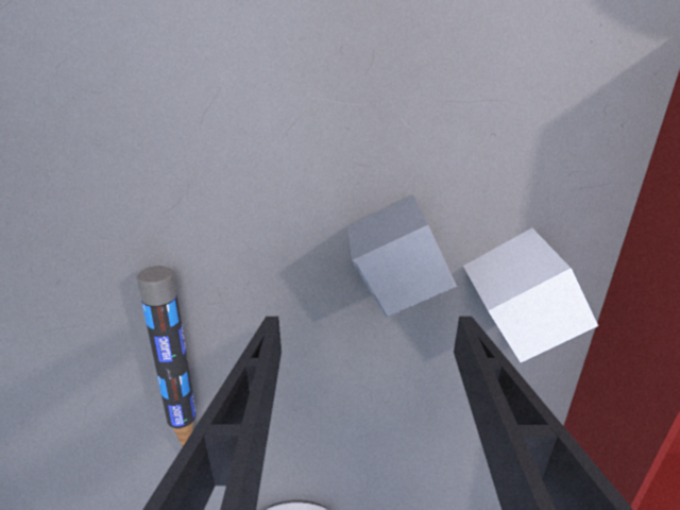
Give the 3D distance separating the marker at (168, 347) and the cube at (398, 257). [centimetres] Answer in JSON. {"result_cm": 13.9}
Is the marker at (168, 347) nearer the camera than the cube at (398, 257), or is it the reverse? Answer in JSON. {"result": "cube"}
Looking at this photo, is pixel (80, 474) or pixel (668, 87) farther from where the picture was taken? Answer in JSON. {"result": "pixel (80, 474)"}
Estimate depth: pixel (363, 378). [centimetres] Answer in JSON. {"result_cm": 28.7}
